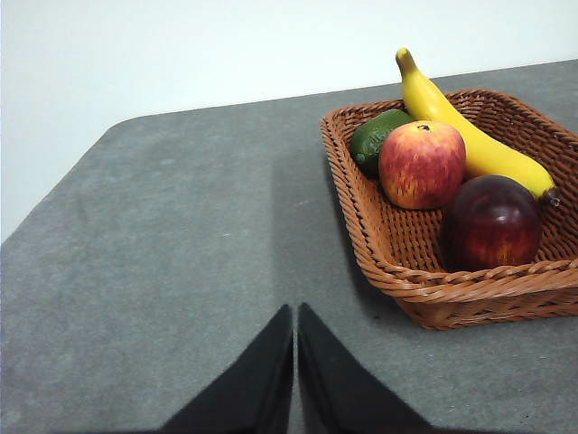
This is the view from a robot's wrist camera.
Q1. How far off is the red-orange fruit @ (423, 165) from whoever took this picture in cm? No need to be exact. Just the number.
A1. 32

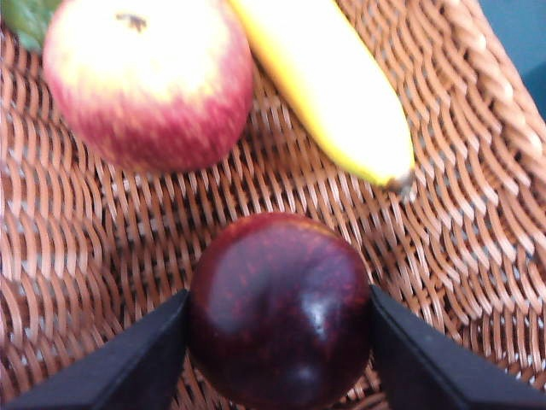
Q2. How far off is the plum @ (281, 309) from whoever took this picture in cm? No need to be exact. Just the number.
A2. 10

